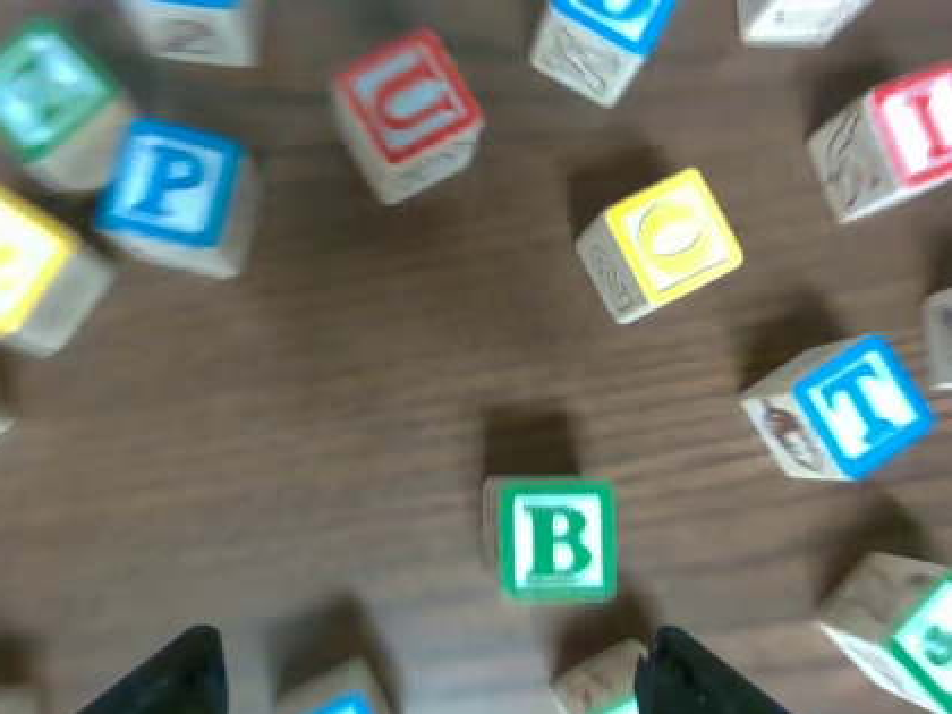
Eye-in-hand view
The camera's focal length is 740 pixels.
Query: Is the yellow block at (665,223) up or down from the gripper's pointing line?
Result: Up.
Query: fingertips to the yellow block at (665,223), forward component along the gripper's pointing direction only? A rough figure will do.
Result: 13 cm.
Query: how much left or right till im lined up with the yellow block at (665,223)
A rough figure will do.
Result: 6 cm to the right.
